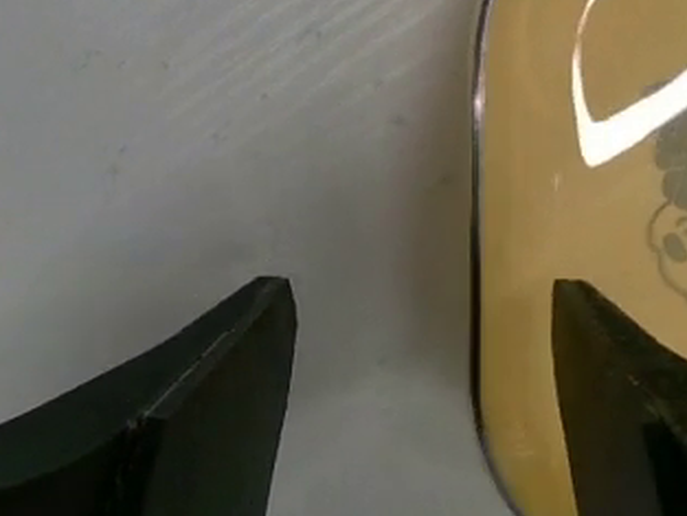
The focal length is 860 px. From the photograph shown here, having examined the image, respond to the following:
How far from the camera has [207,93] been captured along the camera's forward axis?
0.147m

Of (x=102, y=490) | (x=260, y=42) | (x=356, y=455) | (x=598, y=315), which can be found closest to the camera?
(x=102, y=490)

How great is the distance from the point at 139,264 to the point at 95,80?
0.106 feet

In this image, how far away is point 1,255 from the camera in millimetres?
152

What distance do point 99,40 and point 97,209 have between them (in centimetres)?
2.8

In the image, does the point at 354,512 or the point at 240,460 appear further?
the point at 354,512

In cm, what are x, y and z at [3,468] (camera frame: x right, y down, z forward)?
(-2.8, 1.7, 7.5)

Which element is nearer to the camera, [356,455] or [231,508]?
[231,508]

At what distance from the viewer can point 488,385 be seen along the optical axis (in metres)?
0.167

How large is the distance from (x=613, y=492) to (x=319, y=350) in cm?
7.4

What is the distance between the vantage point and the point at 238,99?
0.148m

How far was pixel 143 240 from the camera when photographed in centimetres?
15.4

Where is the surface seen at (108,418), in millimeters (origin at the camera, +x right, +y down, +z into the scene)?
(-23, 16, 91)

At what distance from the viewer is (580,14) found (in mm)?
149

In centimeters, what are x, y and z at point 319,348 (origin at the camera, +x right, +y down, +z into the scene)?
(-0.4, 1.7, 16.4)

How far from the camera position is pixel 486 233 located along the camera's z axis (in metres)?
0.159

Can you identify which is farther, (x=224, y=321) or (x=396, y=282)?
(x=396, y=282)

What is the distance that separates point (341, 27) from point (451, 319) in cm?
5.9

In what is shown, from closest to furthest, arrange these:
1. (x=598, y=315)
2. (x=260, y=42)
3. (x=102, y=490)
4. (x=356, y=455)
(x=102, y=490) < (x=598, y=315) < (x=260, y=42) < (x=356, y=455)

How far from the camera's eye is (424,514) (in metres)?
0.179

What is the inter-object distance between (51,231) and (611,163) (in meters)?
0.101

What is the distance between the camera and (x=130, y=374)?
0.104 m

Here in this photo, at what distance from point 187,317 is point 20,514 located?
0.095m
